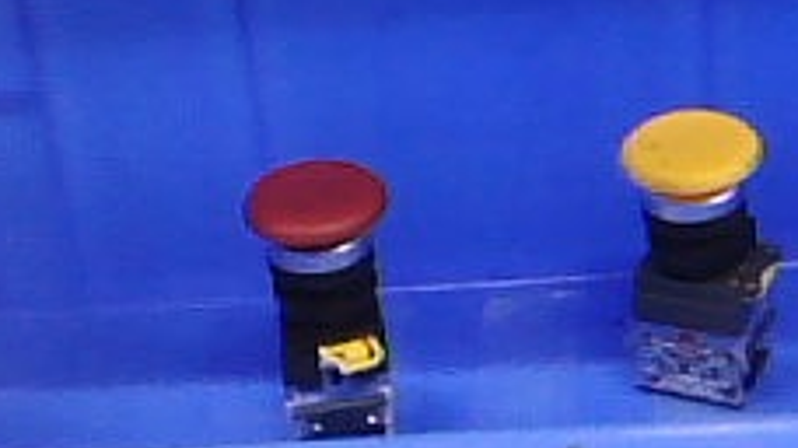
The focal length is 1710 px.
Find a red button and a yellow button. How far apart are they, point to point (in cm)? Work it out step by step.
Red button: at (316, 201), depth ≈ 45.3 cm
Yellow button: at (684, 155), depth ≈ 45.7 cm
Gap in the image plane ≈ 9.8 cm
Depth gap = 45.7 - 45.3 = 0.4 cm
Straight-line distance = √(gap in the image plane² + depth gap²) = √(9.8² + 0.4²) = 9.8 cm
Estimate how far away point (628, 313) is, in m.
0.525
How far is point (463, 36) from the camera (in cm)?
50.8
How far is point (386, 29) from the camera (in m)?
0.508
